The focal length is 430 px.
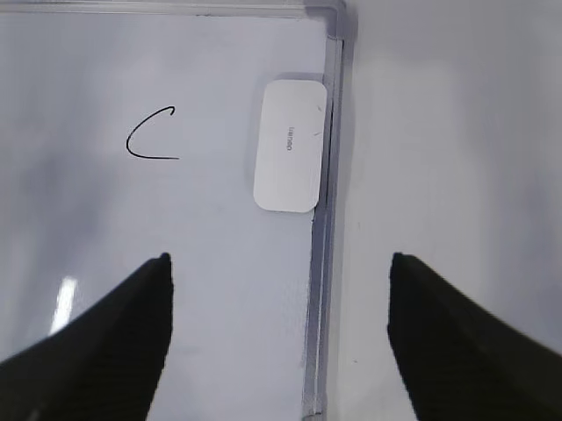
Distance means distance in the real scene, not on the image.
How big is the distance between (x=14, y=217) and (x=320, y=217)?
1.033 feet

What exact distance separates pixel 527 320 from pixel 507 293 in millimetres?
28

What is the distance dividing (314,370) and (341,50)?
1.033 ft

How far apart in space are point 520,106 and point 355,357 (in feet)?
0.954

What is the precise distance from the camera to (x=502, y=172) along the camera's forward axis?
417 millimetres

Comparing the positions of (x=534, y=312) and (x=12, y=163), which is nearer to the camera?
(x=534, y=312)

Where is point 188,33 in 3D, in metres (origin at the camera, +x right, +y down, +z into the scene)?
(-0.103, -0.174, 0.470)

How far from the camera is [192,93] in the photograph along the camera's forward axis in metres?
0.456

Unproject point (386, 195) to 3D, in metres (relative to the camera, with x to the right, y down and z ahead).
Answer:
(0.102, 0.001, 0.424)

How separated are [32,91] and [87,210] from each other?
15.1 centimetres

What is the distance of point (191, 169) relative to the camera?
1.443 feet

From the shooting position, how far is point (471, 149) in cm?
42.3

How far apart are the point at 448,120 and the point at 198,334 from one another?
320mm

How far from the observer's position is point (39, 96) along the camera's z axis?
0.471 m

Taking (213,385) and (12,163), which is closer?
(213,385)

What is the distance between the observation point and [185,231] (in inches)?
16.87

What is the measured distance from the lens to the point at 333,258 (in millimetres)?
418

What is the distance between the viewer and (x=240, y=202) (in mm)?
429

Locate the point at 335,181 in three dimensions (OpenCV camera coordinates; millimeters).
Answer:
(53, -12, 428)

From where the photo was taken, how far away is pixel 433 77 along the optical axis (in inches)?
17.32
